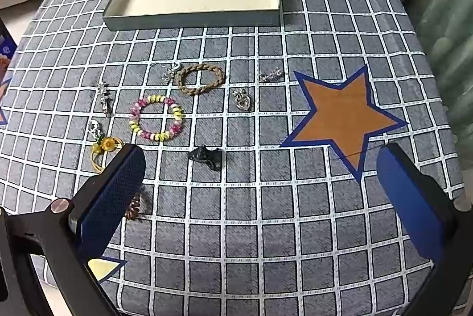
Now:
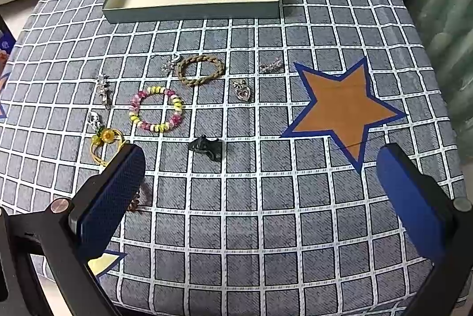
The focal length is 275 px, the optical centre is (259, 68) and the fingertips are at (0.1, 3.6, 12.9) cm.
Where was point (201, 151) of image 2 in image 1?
[201, 161]
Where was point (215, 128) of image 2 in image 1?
[215, 137]
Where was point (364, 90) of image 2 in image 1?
[364, 99]
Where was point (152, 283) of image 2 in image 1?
[152, 290]
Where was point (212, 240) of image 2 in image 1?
[212, 249]
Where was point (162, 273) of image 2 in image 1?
[162, 280]
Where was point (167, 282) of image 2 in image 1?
[167, 289]
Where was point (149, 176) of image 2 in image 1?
[149, 185]
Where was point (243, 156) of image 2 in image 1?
[242, 165]
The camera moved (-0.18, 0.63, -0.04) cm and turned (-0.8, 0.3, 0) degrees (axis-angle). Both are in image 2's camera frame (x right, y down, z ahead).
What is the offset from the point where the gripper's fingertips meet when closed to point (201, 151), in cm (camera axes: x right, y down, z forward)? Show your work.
Same point in image 1: (201, 161)
Lens distortion: small
With the camera's turn undone = (201, 161) rotated by (0.8, -0.3, 0) degrees = (200, 157)
Disparity in y = 157 − 151 = 6 px, too small to triangulate
Estimated depth ≈ 29.8 cm
Right of the camera ≈ -6.6 cm
Down from the camera ≈ 9.4 cm
Offset = (right, down, depth) − fingertips = (-6.6, 9.4, 29.8) − (0.1, 3.6, 12.9) = (-6.7, 5.8, 16.9) cm
Would the fingertips close on that exact spot? no
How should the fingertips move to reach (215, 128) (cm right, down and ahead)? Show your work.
Same point in image 1: (215, 137)
Lens distortion: small
With the camera's turn undone = (215, 137) rotated by (0.8, -0.3, 0) degrees = (214, 133)
Disparity in y = 133 − 128 = 5 px, too small to triangulate
Estimated depth ≈ 31.5 cm
Right of the camera ≈ -5.2 cm
Down from the camera ≈ 7.0 cm
Offset = (right, down, depth) − fingertips = (-5.2, 7.0, 31.5) − (0.1, 3.6, 12.9) = (-5.3, 3.4, 18.6) cm
Would the fingertips close on that exact spot? no
